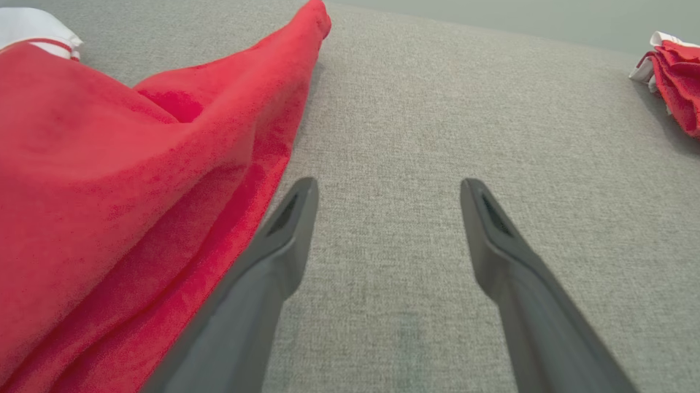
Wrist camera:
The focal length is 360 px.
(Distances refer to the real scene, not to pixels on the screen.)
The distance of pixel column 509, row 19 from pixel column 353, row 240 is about 66.0 cm.
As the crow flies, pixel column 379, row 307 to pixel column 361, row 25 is 24.7 cm.
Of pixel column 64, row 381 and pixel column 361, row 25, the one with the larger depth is pixel column 361, row 25.
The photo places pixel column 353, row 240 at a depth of 15.6 cm.
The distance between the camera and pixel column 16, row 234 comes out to 8.9 cm.
